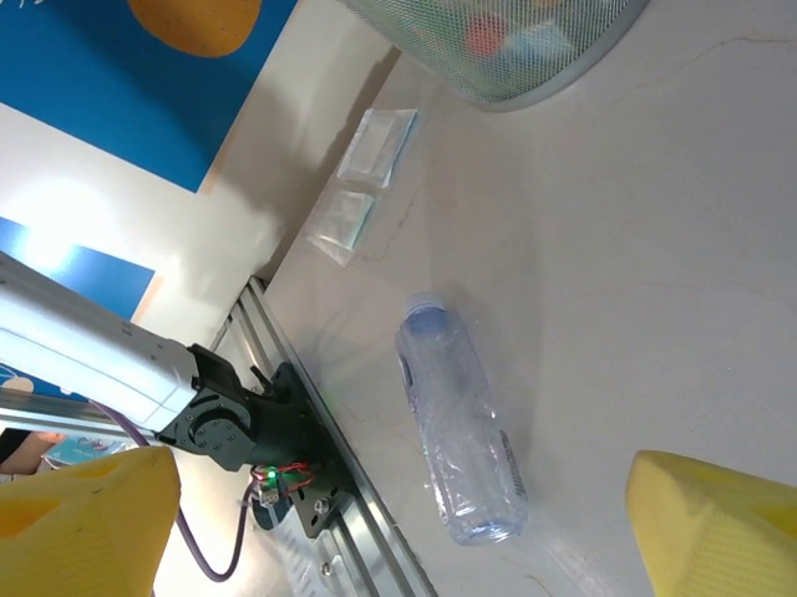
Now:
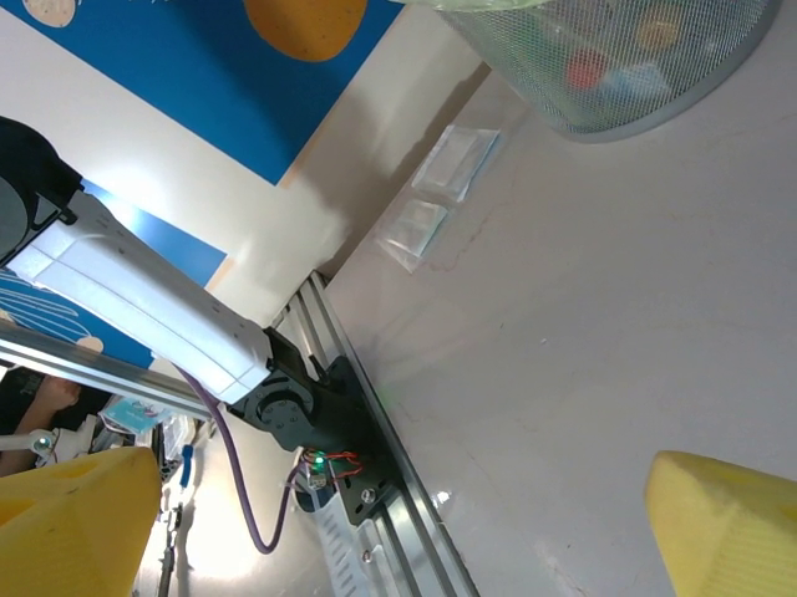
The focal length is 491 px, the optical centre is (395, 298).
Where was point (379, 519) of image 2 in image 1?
[335, 528]
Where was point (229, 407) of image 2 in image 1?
[158, 434]
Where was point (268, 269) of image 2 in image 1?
[202, 281]
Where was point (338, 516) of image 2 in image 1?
[295, 530]
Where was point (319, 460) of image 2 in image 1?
[271, 475]
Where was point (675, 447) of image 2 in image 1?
[611, 417]
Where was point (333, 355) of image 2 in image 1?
[276, 362]
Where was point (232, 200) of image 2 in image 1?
[151, 214]
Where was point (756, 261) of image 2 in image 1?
[671, 215]
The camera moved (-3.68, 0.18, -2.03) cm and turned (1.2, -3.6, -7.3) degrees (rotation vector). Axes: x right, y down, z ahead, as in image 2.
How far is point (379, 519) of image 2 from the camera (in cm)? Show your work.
Same point in image 1: (335, 528)
Lens distortion: small
Without the rotation = (335, 528) rotated by (-1.2, 3.6, 7.3) degrees = (336, 531)
Parallax in x = 336 - 379 = -43 px
Pixels from centre = 336 - 395 = -59 px
Depth = (focal length · move right - pixels from centre · move ahead) / parallax = (491 · (-3.68) - (-59) · (-2.03)) / (-43) = (-1806.88 - 119.77) / (-43) = -1926.65 / (-43) = 44.8 cm
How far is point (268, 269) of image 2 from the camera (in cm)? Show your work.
Same point in image 1: (202, 281)
Lens distortion: small
Without the rotation = (202, 281) rotated by (-1.2, 3.6, 7.3) degrees = (240, 270)
Parallax in x = 240 - 268 = -28 px
Pixels from centre = 240 - 395 = -155 px
Depth = (focal length · move right - pixels from centre · move ahead) / parallax = (491 · (-3.68) - (-155) · (-2.03)) / (-28) = (-1806.88 - 314.65) / (-28) = -2121.53 / (-28) = 75.8 cm
